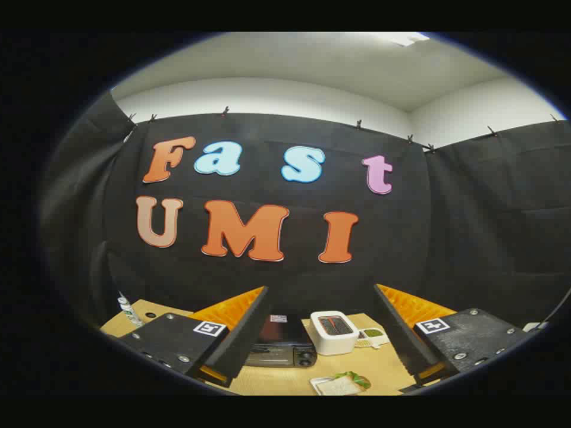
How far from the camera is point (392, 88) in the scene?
4.856 ft

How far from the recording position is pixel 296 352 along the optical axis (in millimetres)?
375

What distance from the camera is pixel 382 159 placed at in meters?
0.84

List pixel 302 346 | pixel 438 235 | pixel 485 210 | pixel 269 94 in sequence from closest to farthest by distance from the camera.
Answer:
pixel 302 346 → pixel 485 210 → pixel 438 235 → pixel 269 94

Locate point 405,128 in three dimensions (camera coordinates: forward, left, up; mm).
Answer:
(1788, -1369, 1211)

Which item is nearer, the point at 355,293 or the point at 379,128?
the point at 355,293

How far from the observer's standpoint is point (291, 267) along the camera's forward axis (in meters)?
0.73

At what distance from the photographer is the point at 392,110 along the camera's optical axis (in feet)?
5.89

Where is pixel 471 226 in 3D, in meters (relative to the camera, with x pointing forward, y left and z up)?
(0.594, -0.855, -0.058)

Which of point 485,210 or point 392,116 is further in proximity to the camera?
point 392,116

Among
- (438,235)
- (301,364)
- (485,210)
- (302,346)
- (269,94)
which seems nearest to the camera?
(301,364)

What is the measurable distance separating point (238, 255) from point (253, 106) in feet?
5.25

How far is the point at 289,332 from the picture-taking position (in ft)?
1.58

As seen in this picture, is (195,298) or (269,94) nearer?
(195,298)

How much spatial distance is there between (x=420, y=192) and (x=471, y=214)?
0.32 m

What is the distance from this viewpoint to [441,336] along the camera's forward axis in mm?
48

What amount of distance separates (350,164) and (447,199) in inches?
22.60

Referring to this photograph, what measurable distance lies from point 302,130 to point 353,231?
0.57m

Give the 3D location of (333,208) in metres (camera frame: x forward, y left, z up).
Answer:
(0.780, -0.197, 0.027)

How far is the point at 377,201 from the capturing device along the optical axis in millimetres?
805

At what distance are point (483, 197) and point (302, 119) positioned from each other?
975 mm

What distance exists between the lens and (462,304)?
1.738 feet

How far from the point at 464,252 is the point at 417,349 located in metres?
0.97
